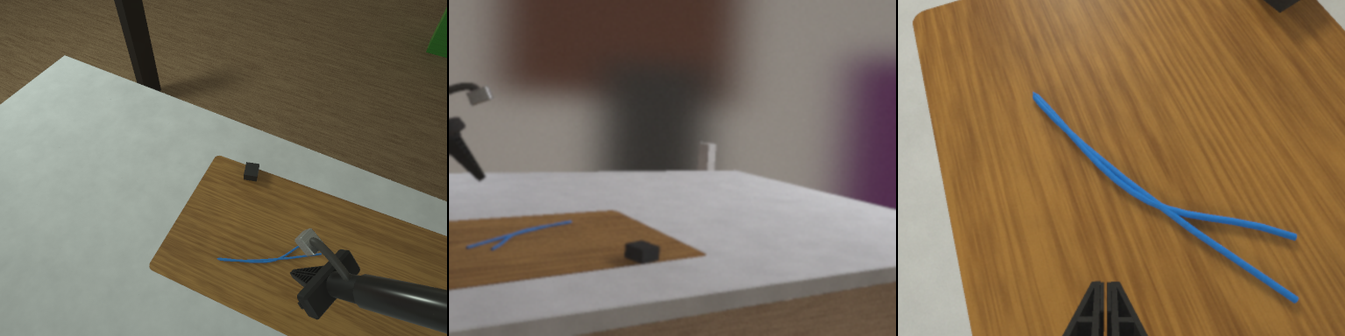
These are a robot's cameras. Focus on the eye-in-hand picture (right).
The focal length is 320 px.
**Question:** which of the surface at (x=942, y=45) and the surface at (x=1196, y=325) does the camera see from farther away
Options: the surface at (x=1196, y=325) | the surface at (x=942, y=45)
**Answer:** the surface at (x=942, y=45)

**Question:** which of the surface at (x=1311, y=333) and the surface at (x=1136, y=29) does the camera see from farther away
Options: the surface at (x=1136, y=29) | the surface at (x=1311, y=333)
**Answer:** the surface at (x=1136, y=29)

**Question:** which of the surface at (x=1084, y=24) and the surface at (x=1010, y=256) does the camera see from farther away
Options: the surface at (x=1010, y=256) | the surface at (x=1084, y=24)
**Answer:** the surface at (x=1084, y=24)

**Question:** Camera-to-surface at (x=1088, y=141) range?
Options: 41.0 cm | 24.6 cm
**Answer:** 24.6 cm

**Question:** Report the point-to-point distance between the surface at (x=942, y=45) and the surface at (x=1136, y=29).
Options: 17.7 cm | 8.8 cm | 35.5 cm
**Answer:** 17.7 cm

**Question:** Find the distance between the surface at (x=1084, y=24) and the surface at (x=1088, y=141).
Options: 11.9 cm | 6.5 cm
**Answer:** 11.9 cm

